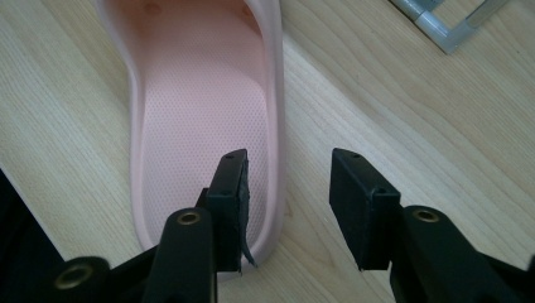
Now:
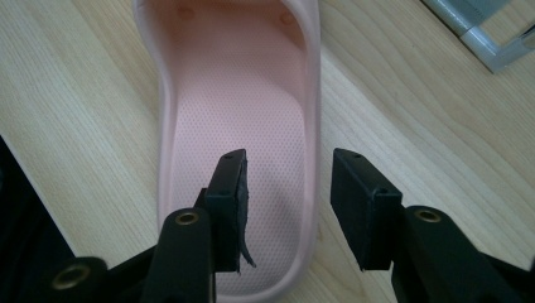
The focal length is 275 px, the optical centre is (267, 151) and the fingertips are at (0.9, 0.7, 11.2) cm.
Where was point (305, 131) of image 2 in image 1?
[268, 112]
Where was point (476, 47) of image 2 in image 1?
[429, 30]
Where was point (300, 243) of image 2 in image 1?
[267, 219]
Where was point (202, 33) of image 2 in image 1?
[168, 26]
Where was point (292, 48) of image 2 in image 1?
[253, 37]
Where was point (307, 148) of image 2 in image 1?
[269, 128]
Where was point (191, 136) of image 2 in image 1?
[160, 124]
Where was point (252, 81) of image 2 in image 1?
[217, 69]
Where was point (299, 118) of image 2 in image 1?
[262, 100]
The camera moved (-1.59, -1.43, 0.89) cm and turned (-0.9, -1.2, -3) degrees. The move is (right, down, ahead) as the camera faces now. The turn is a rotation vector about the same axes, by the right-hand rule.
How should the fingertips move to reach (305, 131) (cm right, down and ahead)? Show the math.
In image 1: (268, 112)
Lens distortion: small
With the camera's turn undone = (268, 112) rotated by (0.9, 1.2, 3) degrees = (276, 108)
Shift in x = 276 − 305 = -29 px
Pixels from centre = 276 − 267 = 9 px
Depth = (focal length × move right − pixels from centre × move ahead) ÷ shift = (275 × (-1.59) − 9 × 0.89) ÷ (-29) = (-437.25 − 8.01) ÷ (-29) = -445.26 ÷ (-29) = 15.4 cm
Right of the camera = (x − centre x) × depth ÷ focal length = (305 − 267) × 15.4 ÷ 275 = 2.1 cm
Down from the camera = (y − centre y) × depth ÷ focal length = (131 − 151) × 15.4 ÷ 275 = -1.1 cm
From the fingertips = (right, down, depth) − fingertips = (2.1, -1.1, 15.4) − (0.9, 0.7, 11.2) = (1.2, -1.8, 4.2) cm
Between the fingers? no
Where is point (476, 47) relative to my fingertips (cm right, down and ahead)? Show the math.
In image 1: (429, 30)
Lens distortion: small
With the camera's turn undone = (429, 30) rotated by (0.9, 1.2, 3) degrees = (444, 32)
Shift in x = 444 − 476 = -32 px
Pixels from centre = 444 − 267 = 177 px
Depth = (focal length × move right − pixels from centre × move ahead) ÷ shift = (275 × (-1.59) − 177 × 0.89) ÷ (-32) = (-437.25 − 157.53) ÷ (-32) = -594.78 ÷ (-32) = 18.6 cm
Right of the camera ≈ 14.3 cm
Down from the camera ≈ -7.1 cm
From the fingertips = (right, down, depth) − fingertips = (14.3, -7.1, 18.6) − (0.9, 0.7, 11.2) = (13.4, -7.8, 7.4) cm
Between the fingers? no
